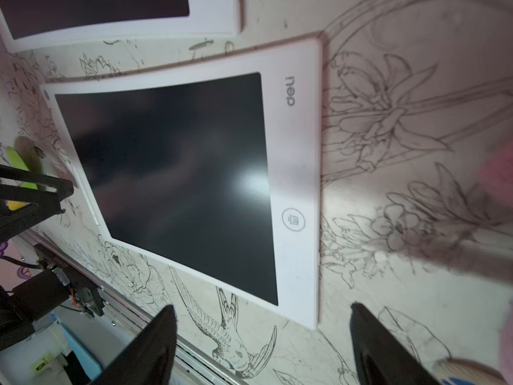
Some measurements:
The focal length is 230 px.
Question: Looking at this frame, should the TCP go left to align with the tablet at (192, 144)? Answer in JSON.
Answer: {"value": true}

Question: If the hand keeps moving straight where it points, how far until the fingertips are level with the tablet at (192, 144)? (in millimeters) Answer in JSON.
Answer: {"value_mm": 80}

